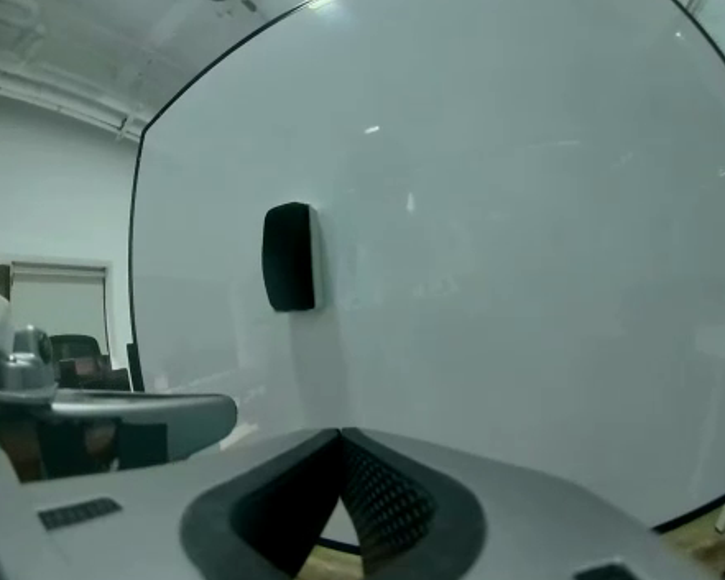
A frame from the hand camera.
Measured from the camera, the point at [324, 332] is 10 in away.
In the comparison between the point at [244, 304] and the point at [369, 142], the closer to the camera is the point at [369, 142].
Between the point at [120, 197] and the point at [224, 239], the one closer to the camera is the point at [224, 239].
In camera coordinates, the point at [553, 176] has a depth of 8 in.
The estimated distance from the point at [244, 304] to the point at [553, 176] is 14 in.
The distance between the camera and the point at [326, 142] comes out to 11 in.
Taking depth into account, the point at [224, 239] and the point at [369, 142] are 9 in apart.
